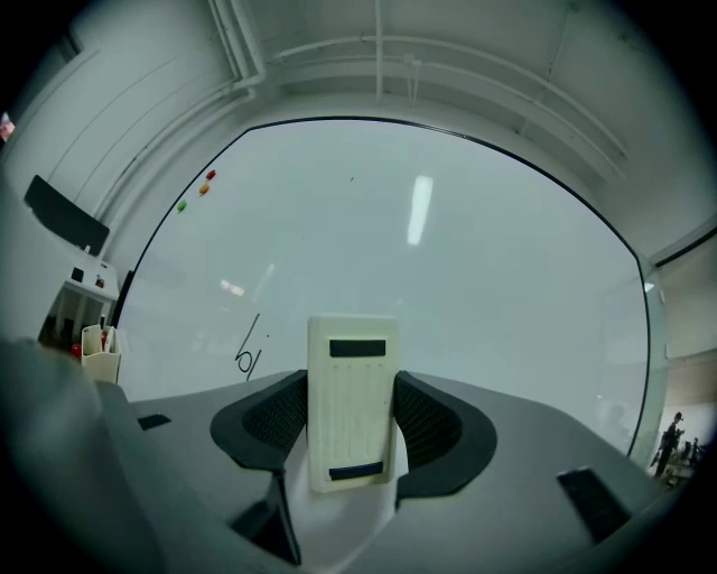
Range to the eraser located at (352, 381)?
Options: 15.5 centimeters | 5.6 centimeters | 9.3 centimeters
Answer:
9.3 centimeters
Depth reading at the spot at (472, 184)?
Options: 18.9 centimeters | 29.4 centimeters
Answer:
18.9 centimeters
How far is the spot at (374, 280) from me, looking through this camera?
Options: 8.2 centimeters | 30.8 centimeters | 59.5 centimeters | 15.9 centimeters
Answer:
15.9 centimeters
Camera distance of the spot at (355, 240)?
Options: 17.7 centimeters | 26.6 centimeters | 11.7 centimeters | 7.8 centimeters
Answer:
17.7 centimeters
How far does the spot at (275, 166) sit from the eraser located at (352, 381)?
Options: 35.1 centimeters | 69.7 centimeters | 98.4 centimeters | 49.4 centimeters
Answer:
35.1 centimeters
